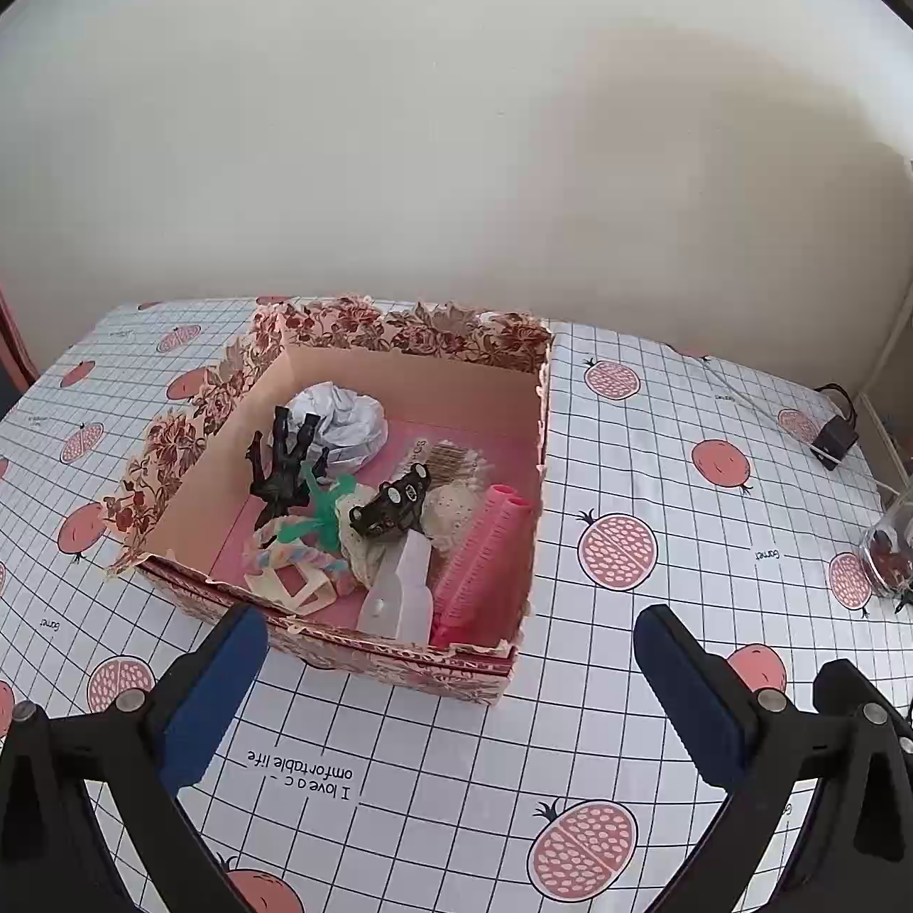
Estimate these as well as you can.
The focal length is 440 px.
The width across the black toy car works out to 3 centimetres.
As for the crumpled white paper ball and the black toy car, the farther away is the crumpled white paper ball.
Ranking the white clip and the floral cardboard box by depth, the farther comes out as the floral cardboard box.
